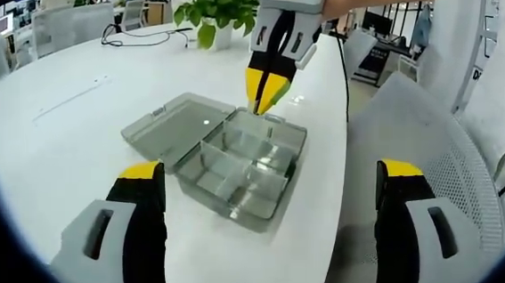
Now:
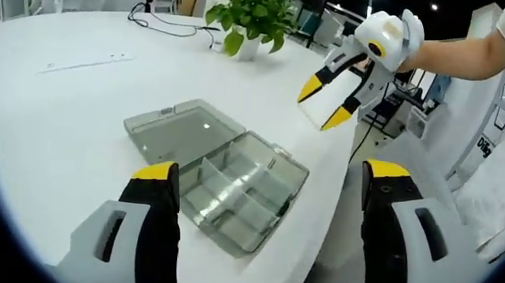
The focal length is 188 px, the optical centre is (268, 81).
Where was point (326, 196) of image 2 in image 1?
[332, 152]
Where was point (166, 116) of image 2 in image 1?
[159, 116]
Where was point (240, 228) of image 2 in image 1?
[257, 200]
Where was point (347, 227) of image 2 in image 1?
[362, 177]
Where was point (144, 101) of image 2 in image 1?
[136, 111]
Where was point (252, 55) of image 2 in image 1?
[228, 42]
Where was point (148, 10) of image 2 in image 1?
[119, 30]
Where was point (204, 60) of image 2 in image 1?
[182, 58]
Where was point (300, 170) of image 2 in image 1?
[297, 130]
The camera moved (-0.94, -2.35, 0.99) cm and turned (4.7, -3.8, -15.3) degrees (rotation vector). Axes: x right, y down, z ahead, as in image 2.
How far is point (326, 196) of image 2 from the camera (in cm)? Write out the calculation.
In image 1: (332, 152)
Lens distortion: too large to triangulate
Estimated depth ≈ 26.4 cm
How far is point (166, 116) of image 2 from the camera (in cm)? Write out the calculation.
In image 1: (159, 116)
Lens distortion: too large to triangulate
Estimated depth ≈ 26.1 cm
